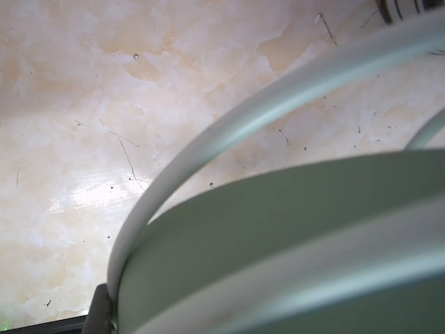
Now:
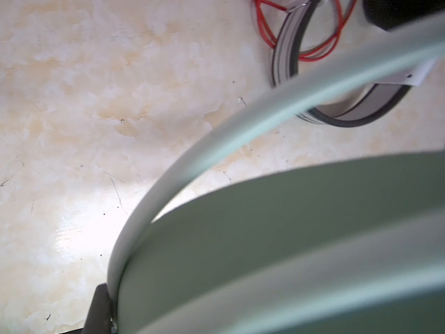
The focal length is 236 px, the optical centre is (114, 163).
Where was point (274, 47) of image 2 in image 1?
out of view
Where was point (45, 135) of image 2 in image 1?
[25, 81]
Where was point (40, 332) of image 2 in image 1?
[41, 318]
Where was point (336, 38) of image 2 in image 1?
out of view
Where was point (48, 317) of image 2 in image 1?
[48, 303]
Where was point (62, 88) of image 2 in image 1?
[45, 6]
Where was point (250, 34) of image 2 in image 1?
out of view
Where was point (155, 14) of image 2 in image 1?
out of view
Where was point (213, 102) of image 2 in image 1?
[276, 24]
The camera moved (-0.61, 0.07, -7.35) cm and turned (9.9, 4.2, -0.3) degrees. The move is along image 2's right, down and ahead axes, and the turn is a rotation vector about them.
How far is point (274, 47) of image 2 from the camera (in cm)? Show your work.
Same point in image 1: out of view, so can't triangulate
Depth ≈ 27.5 cm
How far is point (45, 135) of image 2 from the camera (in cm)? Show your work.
Same point in image 1: (25, 81)
Lens distortion: small, but non-square pixels can throw off triangulation
Depth ≈ 25.5 cm
